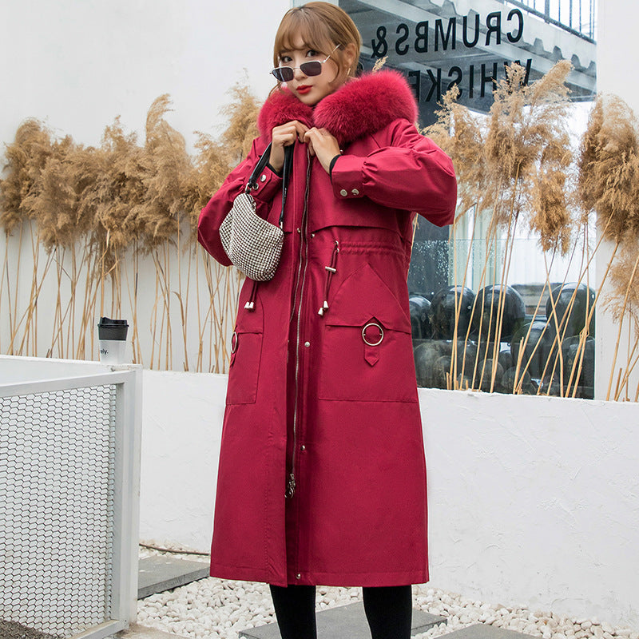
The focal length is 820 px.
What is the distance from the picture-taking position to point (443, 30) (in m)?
3.15

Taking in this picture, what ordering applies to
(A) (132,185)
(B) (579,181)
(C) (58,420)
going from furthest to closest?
(A) (132,185)
(B) (579,181)
(C) (58,420)

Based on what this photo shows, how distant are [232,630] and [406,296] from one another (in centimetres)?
145

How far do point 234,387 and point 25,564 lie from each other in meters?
0.83

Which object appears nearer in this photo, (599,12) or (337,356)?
(337,356)

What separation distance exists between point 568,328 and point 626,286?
1.00 feet

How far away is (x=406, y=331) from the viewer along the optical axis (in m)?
1.44

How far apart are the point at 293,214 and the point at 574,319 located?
1685mm

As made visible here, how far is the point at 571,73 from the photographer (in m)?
2.86

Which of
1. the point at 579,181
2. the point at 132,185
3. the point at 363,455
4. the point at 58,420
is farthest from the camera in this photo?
the point at 132,185

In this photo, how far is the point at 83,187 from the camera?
3.87 metres

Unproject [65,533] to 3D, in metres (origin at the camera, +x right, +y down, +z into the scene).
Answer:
(-0.63, 0.53, 2.03)

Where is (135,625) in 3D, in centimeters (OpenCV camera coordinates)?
(-51, 84, 225)

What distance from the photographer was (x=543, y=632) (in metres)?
2.41

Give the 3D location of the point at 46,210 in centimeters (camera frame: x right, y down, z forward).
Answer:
(-127, -51, 381)

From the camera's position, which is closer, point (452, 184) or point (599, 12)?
point (452, 184)

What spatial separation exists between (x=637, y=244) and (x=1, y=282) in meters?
3.10

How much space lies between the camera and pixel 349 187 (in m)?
1.38

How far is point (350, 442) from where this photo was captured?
1372mm

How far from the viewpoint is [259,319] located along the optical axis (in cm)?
146

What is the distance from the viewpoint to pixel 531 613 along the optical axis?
2.55 metres

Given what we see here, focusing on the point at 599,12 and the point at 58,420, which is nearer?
the point at 58,420

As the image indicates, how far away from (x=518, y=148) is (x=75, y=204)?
6.80 ft
